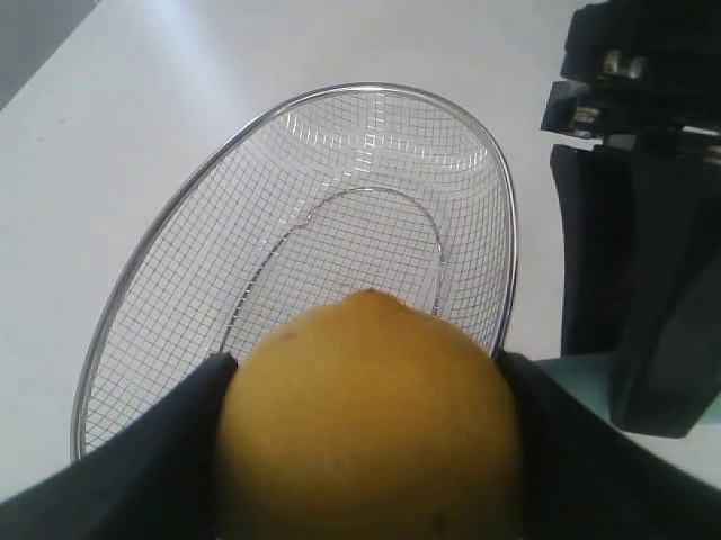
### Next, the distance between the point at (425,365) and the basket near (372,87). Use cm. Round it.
30

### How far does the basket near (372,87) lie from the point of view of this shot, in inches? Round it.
14

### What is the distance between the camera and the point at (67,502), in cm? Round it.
7

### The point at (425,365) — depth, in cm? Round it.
9

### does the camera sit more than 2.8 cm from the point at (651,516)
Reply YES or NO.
YES

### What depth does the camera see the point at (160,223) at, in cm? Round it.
34

